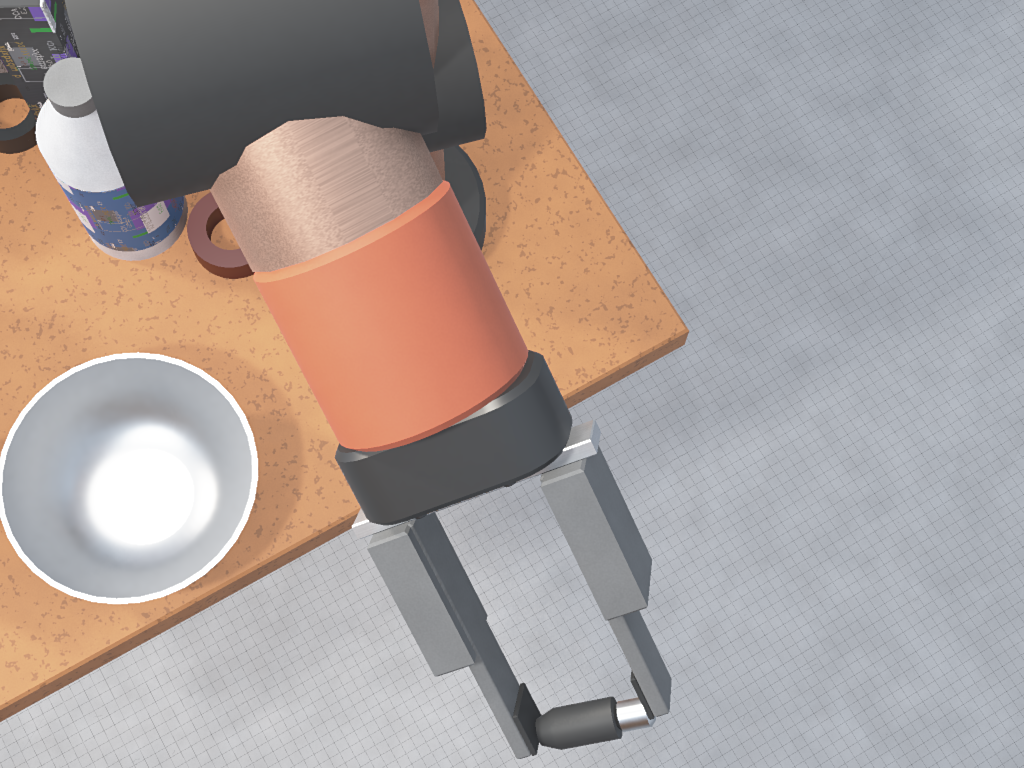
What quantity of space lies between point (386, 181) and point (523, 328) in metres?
0.51

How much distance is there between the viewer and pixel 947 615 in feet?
6.24

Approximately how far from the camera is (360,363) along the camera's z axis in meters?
0.52

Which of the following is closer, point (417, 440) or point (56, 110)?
point (417, 440)

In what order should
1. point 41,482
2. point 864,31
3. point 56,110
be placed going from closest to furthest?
point 56,110 → point 41,482 → point 864,31

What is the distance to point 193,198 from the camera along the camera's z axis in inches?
40.89

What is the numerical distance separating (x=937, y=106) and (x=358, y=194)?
1.75m

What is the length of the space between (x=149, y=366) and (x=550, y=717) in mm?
448

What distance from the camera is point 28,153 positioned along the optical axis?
1.05 metres

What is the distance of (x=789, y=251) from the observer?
2.05 meters

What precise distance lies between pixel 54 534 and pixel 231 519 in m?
0.10

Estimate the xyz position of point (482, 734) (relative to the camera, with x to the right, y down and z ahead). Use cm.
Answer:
(-3.4, 40.4, 185.0)

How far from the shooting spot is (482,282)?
52.9cm

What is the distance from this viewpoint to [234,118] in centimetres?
48.1

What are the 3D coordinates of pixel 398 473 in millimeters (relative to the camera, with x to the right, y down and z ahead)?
(-38, 30, 541)

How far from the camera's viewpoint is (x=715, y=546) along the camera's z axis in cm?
192.4

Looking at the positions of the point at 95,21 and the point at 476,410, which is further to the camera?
the point at 476,410
